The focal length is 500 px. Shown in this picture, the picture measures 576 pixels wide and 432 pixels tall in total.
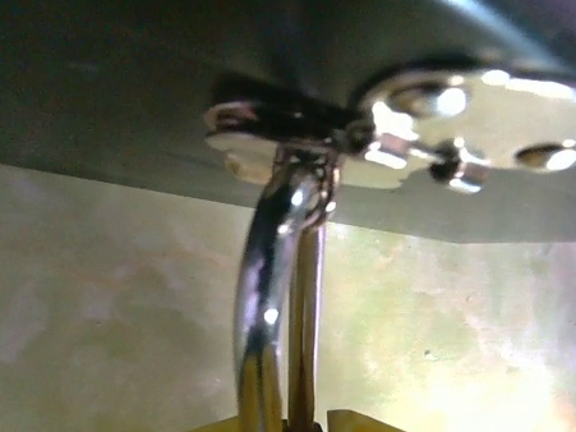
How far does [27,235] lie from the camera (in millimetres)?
88

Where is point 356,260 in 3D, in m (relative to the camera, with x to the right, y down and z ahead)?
(0.019, 0.012, 0.136)

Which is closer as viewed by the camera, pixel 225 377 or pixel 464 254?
pixel 225 377

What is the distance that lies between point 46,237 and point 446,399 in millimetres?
129

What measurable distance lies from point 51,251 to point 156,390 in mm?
35

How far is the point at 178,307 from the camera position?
0.341ft

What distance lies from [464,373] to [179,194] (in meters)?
0.116

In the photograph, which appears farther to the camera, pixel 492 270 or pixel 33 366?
pixel 492 270

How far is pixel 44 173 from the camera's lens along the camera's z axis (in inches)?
3.54

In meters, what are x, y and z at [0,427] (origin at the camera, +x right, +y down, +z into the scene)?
(-0.049, 0.036, 0.083)

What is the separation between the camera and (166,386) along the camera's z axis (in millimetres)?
101

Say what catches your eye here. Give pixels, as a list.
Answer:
- metal clasp (387, 136)

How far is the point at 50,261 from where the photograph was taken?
0.090m

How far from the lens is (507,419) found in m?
0.180

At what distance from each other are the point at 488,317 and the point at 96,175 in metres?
0.141

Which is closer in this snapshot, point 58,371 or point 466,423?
point 58,371

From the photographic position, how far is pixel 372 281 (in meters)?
0.140

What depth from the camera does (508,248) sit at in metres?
0.184
